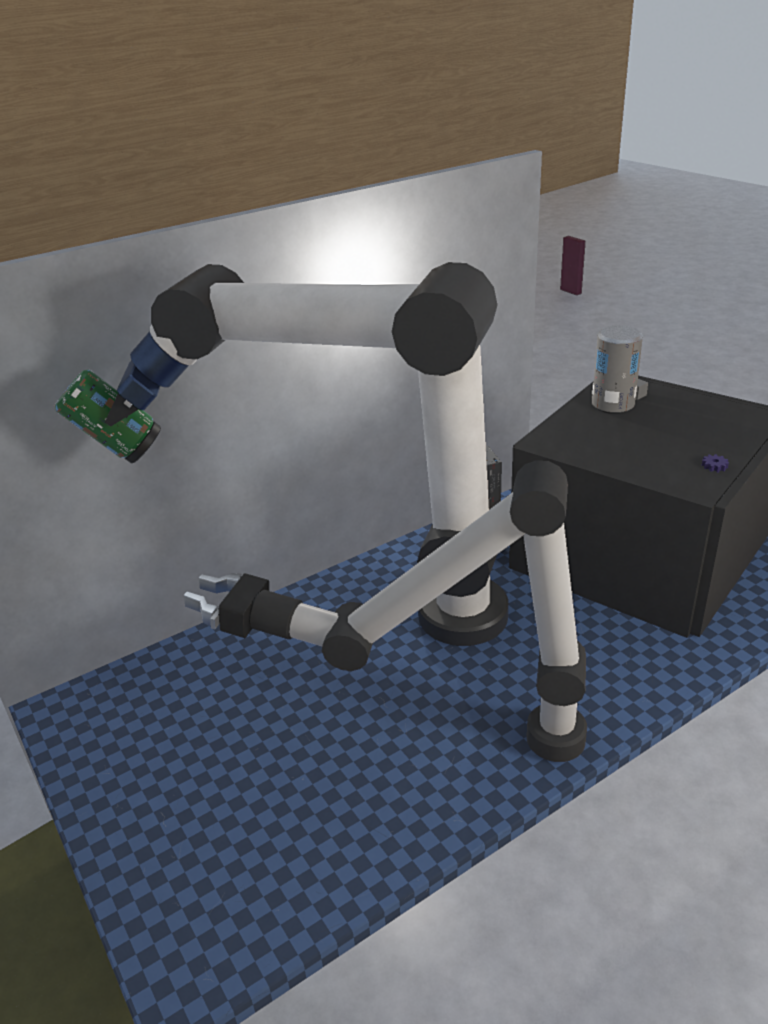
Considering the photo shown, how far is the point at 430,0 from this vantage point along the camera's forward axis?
15.604ft

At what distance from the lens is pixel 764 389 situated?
3271mm

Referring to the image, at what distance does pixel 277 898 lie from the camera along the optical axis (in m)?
0.916

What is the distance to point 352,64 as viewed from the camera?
4608 mm

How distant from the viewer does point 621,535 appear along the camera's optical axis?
1.204 m

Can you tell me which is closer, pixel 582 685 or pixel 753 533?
pixel 582 685

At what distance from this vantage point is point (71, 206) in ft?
13.051

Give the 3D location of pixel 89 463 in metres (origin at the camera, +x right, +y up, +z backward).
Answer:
(-0.504, 0.083, -1.453)

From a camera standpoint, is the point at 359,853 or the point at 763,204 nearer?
the point at 359,853

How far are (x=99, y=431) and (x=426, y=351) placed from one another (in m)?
0.538

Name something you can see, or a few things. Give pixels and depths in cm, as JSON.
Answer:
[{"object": "jar", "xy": [93, 413], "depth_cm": 123.7}, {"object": "can", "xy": [616, 369], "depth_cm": 127.9}]

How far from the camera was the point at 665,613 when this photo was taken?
1221 mm

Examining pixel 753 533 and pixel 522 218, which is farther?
pixel 522 218

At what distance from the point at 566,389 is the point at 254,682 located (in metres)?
2.464

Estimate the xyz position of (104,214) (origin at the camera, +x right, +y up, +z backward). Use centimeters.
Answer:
(-134.7, 143.3, -408.9)

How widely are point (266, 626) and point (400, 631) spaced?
0.301 meters

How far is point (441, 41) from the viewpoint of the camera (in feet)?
16.113

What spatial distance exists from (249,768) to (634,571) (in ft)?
1.967
